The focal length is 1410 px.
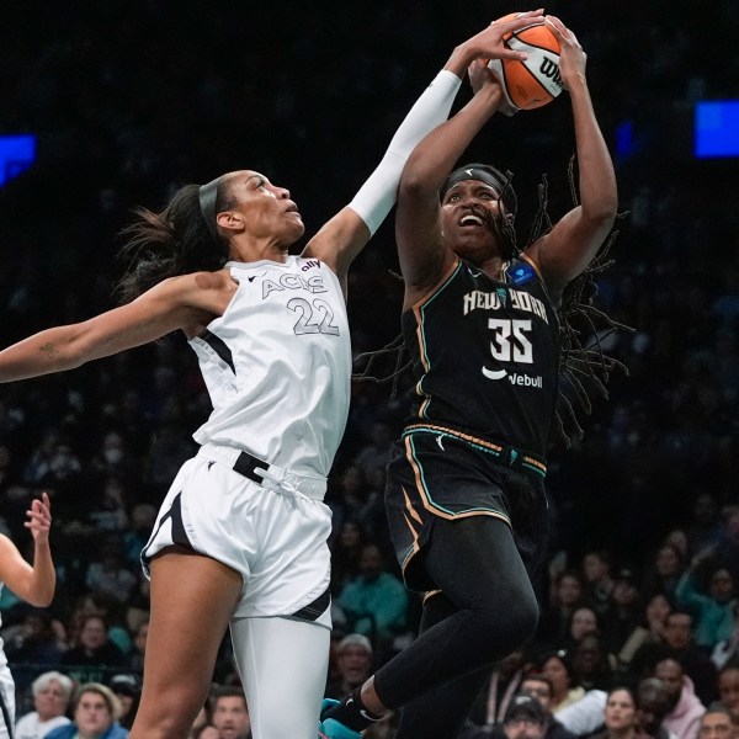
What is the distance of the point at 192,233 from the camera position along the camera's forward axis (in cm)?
436

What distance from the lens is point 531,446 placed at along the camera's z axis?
434 cm

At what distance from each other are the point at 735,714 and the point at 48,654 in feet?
15.3

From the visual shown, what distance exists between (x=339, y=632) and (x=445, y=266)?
528cm

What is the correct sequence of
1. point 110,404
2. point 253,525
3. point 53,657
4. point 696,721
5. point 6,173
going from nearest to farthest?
1. point 253,525
2. point 696,721
3. point 53,657
4. point 110,404
5. point 6,173

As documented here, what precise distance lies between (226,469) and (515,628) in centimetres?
93

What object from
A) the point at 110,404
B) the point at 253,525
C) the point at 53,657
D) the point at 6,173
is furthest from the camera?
the point at 6,173

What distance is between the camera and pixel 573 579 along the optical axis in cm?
919

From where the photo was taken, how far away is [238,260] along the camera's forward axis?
14.1 feet

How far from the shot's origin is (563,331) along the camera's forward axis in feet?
16.0

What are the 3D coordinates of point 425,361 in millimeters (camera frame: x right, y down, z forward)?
(175, -25, 4395)

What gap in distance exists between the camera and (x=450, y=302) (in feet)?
14.4

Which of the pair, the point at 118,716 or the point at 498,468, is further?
the point at 118,716

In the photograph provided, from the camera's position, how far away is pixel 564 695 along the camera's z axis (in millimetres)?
7910

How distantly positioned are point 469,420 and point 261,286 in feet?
2.49

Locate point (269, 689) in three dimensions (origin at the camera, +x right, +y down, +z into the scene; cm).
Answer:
(-27, 84, 371)

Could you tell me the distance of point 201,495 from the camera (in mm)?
3844

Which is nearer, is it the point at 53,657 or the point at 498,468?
the point at 498,468

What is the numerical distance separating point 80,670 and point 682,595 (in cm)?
380

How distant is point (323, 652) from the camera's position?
12.5 ft

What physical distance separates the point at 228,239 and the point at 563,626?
17.6ft

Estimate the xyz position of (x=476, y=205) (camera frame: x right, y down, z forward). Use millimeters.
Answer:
(348, -537, 4594)
